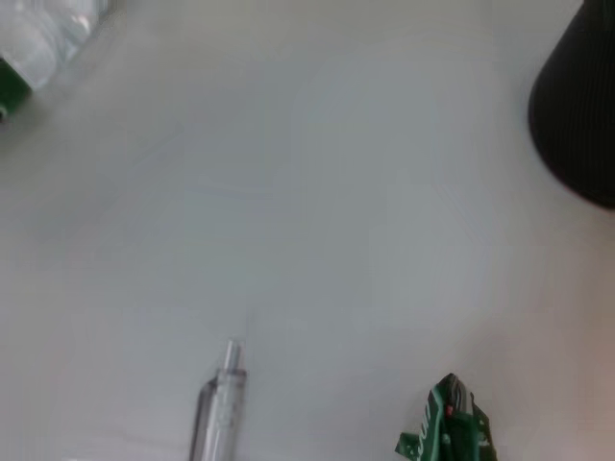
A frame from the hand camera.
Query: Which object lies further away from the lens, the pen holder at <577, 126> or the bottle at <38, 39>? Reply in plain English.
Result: Ranking the pen holder at <577, 126> and the bottle at <38, 39> by depth, the farther comes out as the bottle.
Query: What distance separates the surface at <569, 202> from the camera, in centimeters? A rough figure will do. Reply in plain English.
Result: By my estimate, the surface at <569, 202> is 23 centimetres from the camera.
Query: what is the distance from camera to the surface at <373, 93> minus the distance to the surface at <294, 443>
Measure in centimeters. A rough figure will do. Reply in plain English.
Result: The additional distance from the camera to the surface at <373, 93>, beyond the surface at <294, 443>, is 4 centimetres.
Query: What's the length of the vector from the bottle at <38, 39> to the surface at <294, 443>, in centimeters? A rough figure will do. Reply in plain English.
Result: The bottle at <38, 39> and the surface at <294, 443> sit about 21 centimetres from each other.
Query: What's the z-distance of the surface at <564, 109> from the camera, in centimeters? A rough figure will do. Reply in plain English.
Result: The camera is separated from the surface at <564, 109> by 22 centimetres.
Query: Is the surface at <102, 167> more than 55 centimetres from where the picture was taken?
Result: no
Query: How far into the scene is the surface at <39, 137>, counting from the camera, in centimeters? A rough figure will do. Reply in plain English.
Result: From the lens, the surface at <39, 137> is about 25 centimetres away.
